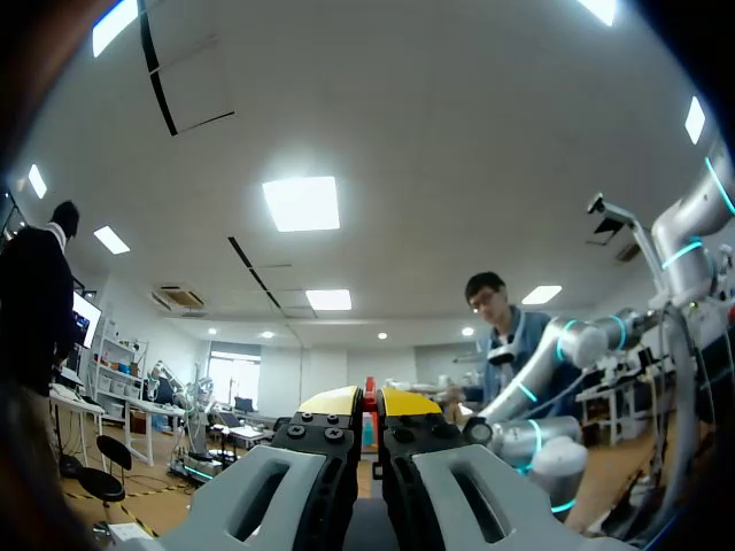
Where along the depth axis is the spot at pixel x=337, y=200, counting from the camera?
1.87 m
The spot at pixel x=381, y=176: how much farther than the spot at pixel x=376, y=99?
0.55 m
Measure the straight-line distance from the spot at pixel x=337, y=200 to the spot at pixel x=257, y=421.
4.74 m
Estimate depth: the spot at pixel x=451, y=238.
2.37 m
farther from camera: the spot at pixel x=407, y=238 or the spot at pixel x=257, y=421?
the spot at pixel x=257, y=421
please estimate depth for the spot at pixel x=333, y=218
2.04 m
